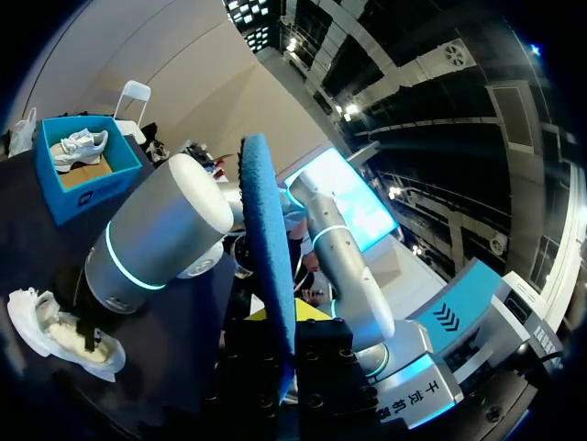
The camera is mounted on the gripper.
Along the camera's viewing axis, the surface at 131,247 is 0.123 metres out.
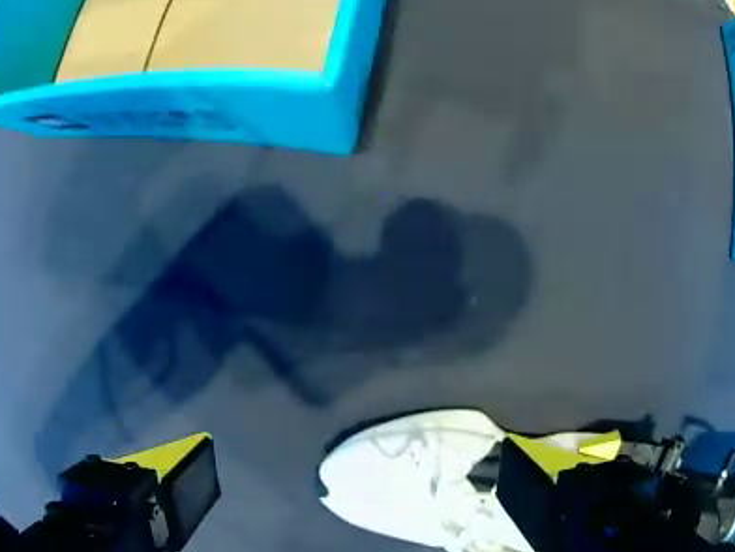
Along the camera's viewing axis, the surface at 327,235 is 0.313 metres out.
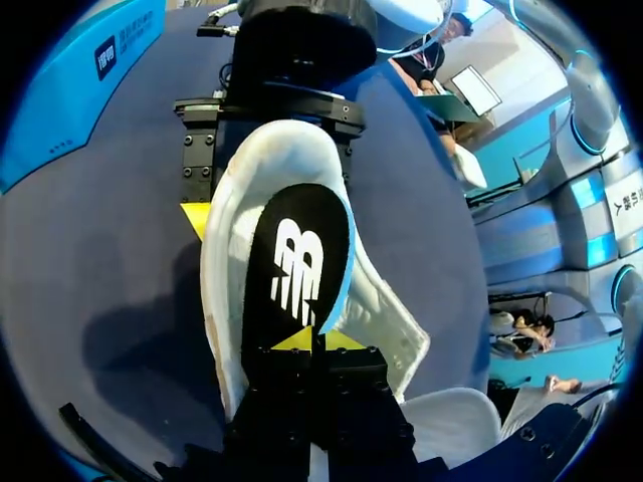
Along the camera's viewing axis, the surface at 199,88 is 0.184 metres out.
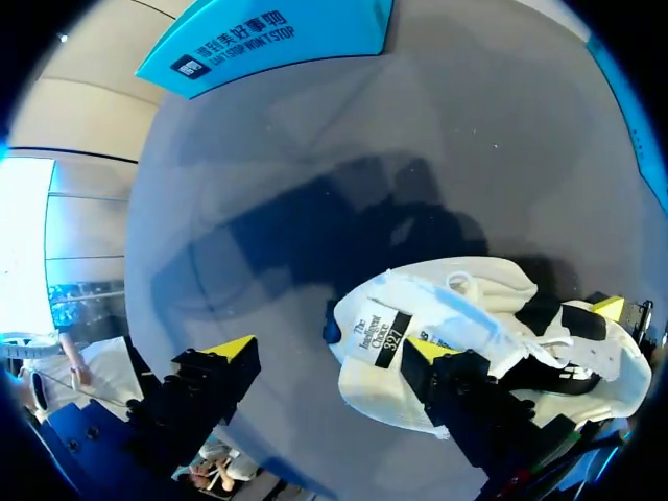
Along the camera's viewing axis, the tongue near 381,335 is 0.114 metres out.
